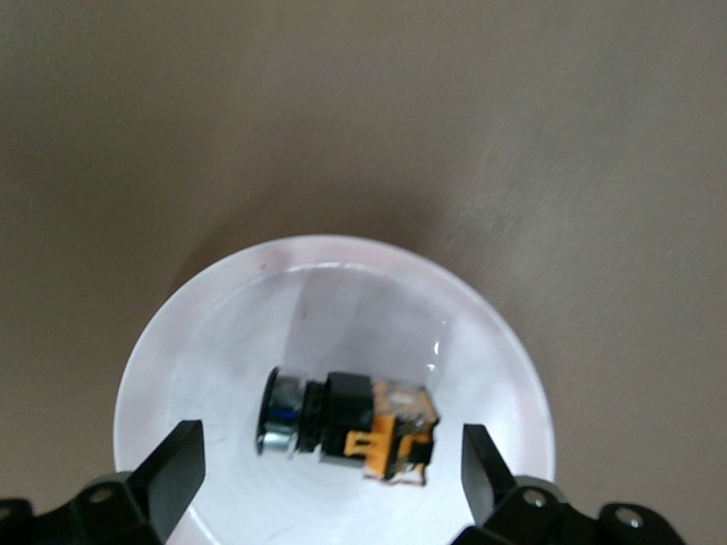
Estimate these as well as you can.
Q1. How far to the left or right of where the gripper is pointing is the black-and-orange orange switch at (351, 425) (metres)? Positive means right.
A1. 0.005

